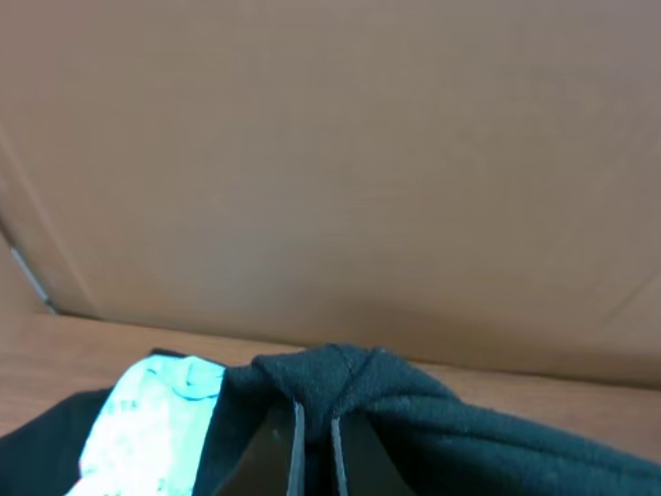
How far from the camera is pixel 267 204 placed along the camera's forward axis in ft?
1.754

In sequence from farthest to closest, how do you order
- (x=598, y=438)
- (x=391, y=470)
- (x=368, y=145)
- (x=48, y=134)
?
(x=598, y=438) → (x=48, y=134) → (x=368, y=145) → (x=391, y=470)

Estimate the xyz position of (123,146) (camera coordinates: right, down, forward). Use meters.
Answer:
(-0.236, -0.115, 0.502)

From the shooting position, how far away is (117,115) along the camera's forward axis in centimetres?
47.2

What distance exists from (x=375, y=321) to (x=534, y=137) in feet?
1.203

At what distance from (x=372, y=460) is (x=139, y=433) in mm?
656

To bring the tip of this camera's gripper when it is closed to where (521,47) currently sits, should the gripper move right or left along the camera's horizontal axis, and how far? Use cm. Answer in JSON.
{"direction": "right", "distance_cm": 15.7}

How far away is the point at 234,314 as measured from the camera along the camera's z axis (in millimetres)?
723

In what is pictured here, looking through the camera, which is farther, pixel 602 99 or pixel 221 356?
pixel 221 356

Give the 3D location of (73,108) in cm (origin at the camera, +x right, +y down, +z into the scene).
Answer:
(-27.7, -15.1, 47.3)

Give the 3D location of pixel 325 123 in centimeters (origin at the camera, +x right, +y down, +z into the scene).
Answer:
(-0.5, -12.3, 44.2)

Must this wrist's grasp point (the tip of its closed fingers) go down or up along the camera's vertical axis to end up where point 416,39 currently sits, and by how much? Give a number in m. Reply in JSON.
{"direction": "up", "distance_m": 0.206}

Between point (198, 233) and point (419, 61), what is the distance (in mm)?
354

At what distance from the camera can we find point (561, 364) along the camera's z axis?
0.728 metres

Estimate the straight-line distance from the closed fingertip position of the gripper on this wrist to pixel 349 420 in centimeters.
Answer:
2.1

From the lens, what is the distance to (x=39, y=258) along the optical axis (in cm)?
68.9

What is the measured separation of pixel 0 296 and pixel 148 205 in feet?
1.154

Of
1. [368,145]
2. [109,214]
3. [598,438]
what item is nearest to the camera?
[368,145]

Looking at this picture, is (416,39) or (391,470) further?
(416,39)

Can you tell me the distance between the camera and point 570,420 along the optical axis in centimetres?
71.4

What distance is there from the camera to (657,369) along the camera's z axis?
2.353 feet

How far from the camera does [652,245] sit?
0.513m

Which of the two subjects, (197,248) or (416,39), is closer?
(416,39)

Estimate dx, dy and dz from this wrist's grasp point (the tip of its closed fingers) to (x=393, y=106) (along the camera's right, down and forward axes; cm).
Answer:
(6.1, -16.5, 32.3)

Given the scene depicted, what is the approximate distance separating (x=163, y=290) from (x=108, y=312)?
0.500ft

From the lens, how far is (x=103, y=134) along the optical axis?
0.493m

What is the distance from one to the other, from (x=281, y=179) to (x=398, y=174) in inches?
5.11
